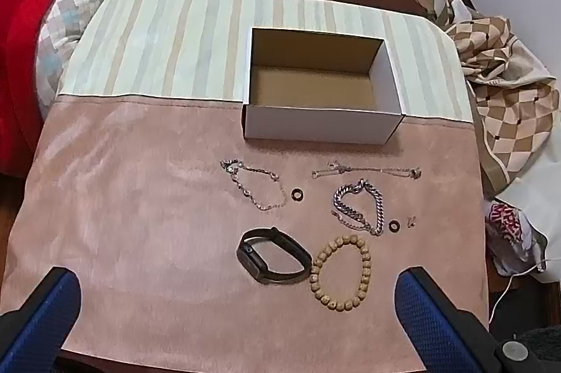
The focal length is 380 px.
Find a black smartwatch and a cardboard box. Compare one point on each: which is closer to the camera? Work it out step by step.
Black smartwatch: at (255, 265), depth ≈ 36.5 cm
Cardboard box: at (314, 85), depth ≈ 48.6 cm
Compare the depths: 36.5 < 48.6
Closer: black smartwatch
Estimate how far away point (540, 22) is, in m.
0.779
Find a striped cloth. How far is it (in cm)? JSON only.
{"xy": [147, 43], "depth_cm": 52.0}
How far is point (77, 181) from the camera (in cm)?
42.1
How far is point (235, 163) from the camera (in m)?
0.436
